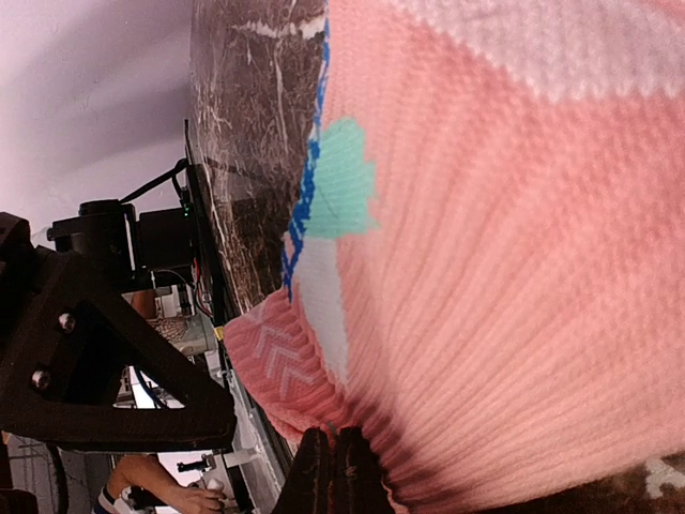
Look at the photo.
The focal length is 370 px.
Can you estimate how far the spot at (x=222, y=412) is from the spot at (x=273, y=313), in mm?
Close to 38 mm.
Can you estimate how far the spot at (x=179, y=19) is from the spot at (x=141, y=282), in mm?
Close to 325 mm.
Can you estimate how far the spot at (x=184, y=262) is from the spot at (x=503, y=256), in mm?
Close to 355 mm.
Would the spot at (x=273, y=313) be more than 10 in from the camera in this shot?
no
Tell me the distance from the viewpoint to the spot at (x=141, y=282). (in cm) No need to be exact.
I'd estimate 34 cm.
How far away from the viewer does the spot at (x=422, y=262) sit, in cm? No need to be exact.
It's 5 cm away.
